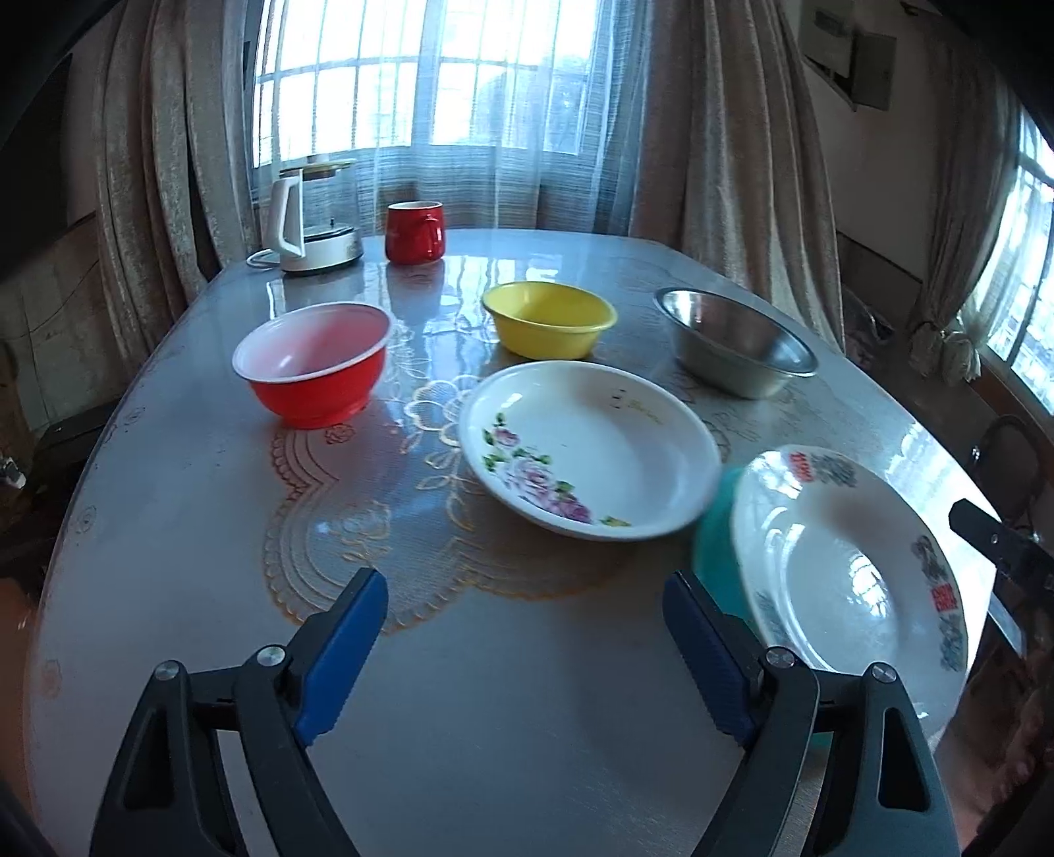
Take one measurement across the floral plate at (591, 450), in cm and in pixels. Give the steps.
Physical size ~ 14.6 cm
Edges: (461, 413), (715, 488)
Size in the image = sqrt((715 - 461)**2 + (488 - 413)**2) = 265 px
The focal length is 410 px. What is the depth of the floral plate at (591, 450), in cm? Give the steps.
Distance = focal length * physical size / size in the image = 410 * 14.6 / 265 = 22.6 cm
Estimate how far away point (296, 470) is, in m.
0.21
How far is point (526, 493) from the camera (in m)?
0.21
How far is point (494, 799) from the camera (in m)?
0.11
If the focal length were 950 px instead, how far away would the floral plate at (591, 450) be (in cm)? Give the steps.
Distance = focal length * physical size / size in the image = 950 * 14.6 / 265 = 52.3 cm
